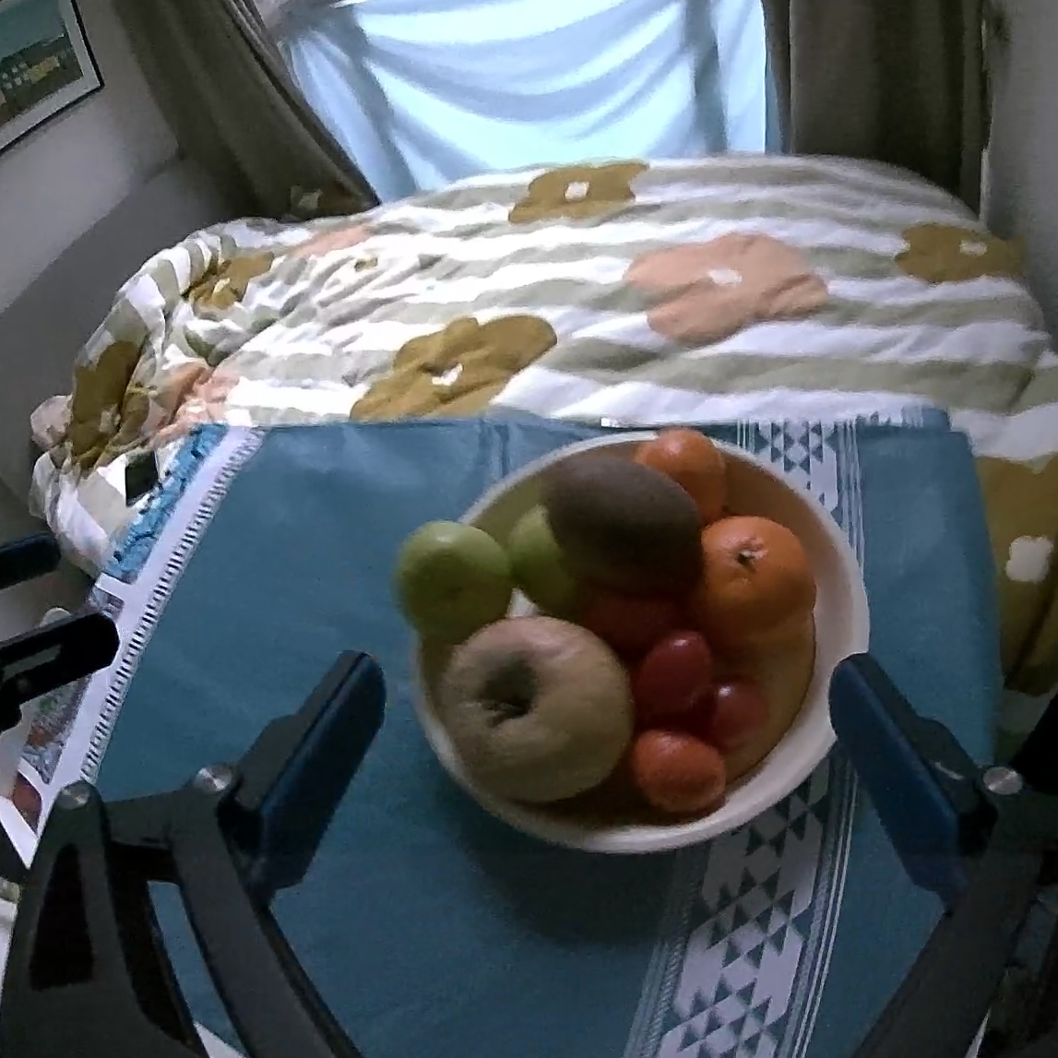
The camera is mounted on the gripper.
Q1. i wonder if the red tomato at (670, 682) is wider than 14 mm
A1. Yep

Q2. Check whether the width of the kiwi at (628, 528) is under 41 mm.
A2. Nope

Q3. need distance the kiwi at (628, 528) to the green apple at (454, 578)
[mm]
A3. 72 mm

